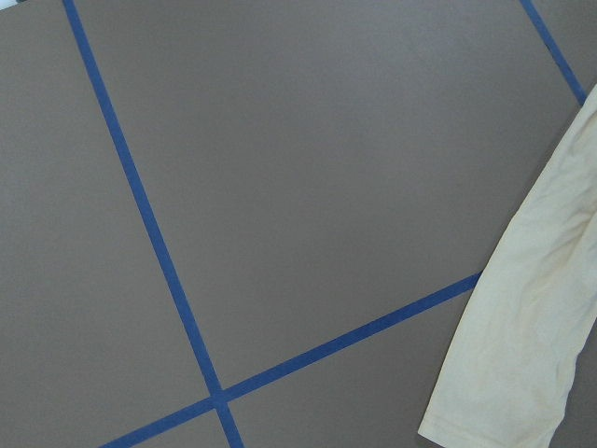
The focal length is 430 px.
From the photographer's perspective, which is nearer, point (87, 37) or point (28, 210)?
point (28, 210)

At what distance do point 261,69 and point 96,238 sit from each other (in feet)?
0.67

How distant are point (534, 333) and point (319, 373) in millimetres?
176

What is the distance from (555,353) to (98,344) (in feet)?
1.20

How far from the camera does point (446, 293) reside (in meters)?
0.36

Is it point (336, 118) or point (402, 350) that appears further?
point (336, 118)

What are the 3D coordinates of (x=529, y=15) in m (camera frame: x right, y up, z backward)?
(0.218, 0.200, -0.409)

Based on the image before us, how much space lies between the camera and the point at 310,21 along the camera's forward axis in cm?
40.1

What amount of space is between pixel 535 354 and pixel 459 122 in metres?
0.20

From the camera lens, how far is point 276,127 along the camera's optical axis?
0.38 meters

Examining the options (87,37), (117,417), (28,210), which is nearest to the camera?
(117,417)

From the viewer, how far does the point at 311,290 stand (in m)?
0.36

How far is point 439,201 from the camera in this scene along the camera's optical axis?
37.4cm

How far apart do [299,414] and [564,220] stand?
27.5 cm

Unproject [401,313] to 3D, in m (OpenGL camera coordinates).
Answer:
(0.084, -0.071, -0.357)

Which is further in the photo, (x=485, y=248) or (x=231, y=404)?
(x=485, y=248)

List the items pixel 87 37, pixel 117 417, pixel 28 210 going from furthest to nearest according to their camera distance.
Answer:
pixel 87 37 → pixel 28 210 → pixel 117 417

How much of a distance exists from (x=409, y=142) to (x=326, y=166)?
0.08m

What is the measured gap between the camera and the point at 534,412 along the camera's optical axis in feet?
1.11

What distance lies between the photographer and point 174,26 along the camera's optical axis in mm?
397

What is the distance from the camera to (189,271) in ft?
1.17

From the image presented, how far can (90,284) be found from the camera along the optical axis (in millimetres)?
354

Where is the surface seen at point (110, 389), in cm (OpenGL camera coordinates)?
(-14.8, -12.8, -34.0)
